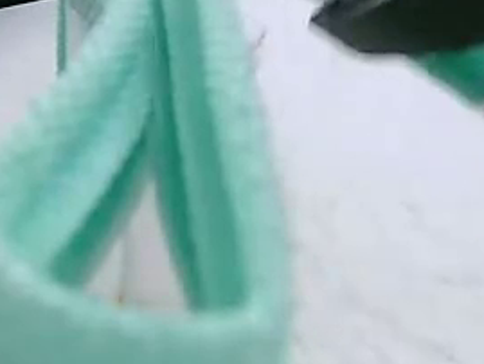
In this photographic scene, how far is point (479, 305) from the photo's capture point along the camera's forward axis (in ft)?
1.184

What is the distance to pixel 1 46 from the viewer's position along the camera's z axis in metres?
0.487

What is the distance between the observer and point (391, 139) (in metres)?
0.453

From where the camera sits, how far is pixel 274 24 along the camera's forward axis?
0.545 meters

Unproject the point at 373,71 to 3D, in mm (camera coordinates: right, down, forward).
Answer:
(81, -69, 510)

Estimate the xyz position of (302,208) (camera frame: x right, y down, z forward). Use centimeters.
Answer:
(2.9, 1.3, 39.8)

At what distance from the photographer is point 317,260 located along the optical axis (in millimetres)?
371

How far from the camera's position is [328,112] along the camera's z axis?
1.535 ft

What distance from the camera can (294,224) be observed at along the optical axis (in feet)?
1.277

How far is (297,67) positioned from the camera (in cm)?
50.4

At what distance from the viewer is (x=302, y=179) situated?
1.369 feet
